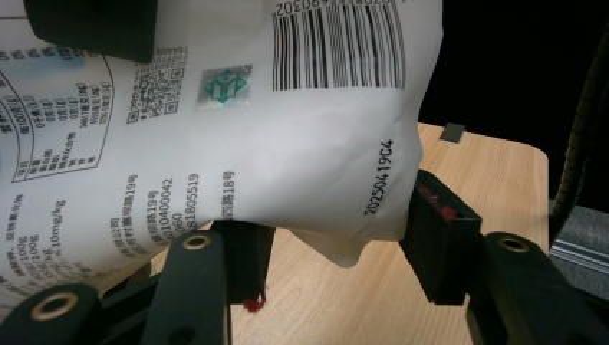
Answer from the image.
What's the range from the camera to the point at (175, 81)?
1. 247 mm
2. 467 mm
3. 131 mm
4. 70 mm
4
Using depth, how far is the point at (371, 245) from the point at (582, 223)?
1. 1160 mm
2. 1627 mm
1
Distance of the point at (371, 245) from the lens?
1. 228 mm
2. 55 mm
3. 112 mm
1
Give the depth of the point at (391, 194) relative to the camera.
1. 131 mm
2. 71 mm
2
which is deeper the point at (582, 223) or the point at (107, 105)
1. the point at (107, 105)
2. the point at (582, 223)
2
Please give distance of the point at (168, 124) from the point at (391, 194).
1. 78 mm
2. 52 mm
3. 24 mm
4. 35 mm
2
